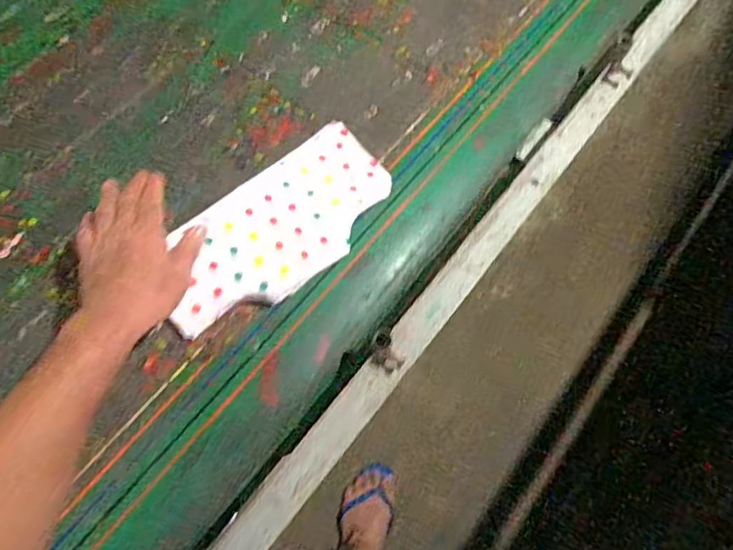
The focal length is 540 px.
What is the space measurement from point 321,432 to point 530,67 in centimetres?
56.6

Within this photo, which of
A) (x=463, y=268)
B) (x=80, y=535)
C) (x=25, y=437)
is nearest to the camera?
(x=25, y=437)

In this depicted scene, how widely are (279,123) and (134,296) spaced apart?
0.322m

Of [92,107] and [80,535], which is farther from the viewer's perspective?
[92,107]

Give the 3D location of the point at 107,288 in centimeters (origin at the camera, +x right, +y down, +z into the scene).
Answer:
(-24.1, 1.2, 50.4)

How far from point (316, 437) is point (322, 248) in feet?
0.673

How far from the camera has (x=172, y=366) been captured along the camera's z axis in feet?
1.950

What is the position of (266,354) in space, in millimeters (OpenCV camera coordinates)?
(-110, 86, 603)

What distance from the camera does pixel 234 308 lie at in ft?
1.994

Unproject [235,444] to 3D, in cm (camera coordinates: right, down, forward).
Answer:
(-13.7, 17.6, 58.1)

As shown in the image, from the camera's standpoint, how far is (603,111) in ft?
2.431

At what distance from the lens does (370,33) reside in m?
0.769

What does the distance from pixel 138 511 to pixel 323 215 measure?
14.14 inches

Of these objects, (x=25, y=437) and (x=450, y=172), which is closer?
(x=25, y=437)

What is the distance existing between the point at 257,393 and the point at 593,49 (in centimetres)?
68.1

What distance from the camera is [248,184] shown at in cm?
64.9

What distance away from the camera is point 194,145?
2.263ft

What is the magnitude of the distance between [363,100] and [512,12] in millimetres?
284

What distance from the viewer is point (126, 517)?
1.802ft

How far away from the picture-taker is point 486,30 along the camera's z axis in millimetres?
778

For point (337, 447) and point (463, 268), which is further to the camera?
point (463, 268)

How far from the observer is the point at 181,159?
2.230 feet

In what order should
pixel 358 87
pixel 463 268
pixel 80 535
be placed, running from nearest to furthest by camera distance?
1. pixel 80 535
2. pixel 463 268
3. pixel 358 87
